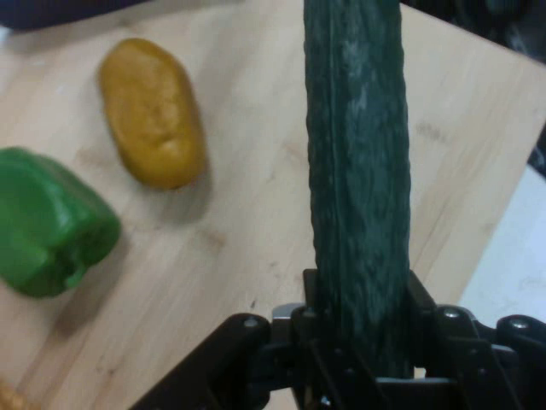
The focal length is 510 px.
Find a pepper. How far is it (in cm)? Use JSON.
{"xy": [52, 221], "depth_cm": 28.1}
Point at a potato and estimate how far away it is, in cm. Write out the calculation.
Location: (152, 113)
Edges: (130, 39), (174, 189)
Size in pixels = sqrt((174 - 130)^2 + (189 - 39)^2) = 156 px
True size ≈ 9.0 cm
Depth = focal length * true size / size in pixels = 510 * 9.0 / 156 = 29.4 cm
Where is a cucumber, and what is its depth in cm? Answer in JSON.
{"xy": [356, 171], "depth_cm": 14.4}
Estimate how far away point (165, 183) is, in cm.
30.1
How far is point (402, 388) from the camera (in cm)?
10.7
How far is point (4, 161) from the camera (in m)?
0.290
